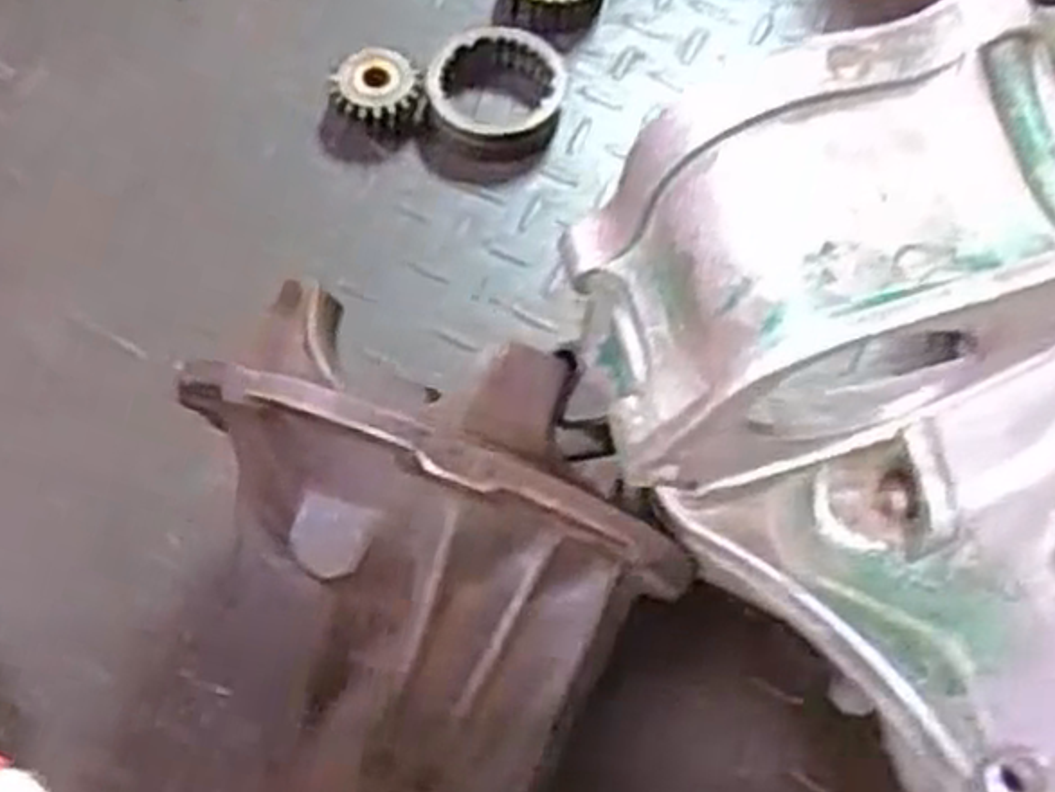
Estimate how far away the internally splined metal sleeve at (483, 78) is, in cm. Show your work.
Edge pixels: (423, 91), (566, 91)
True size ~ 7.4 cm
Size in the image = 566 - 423 = 143 px
Focal length ~ 1340 px
Distance = focal length * true size / size in the image = 1340 * 7.4 / 143 = 69.3 cm
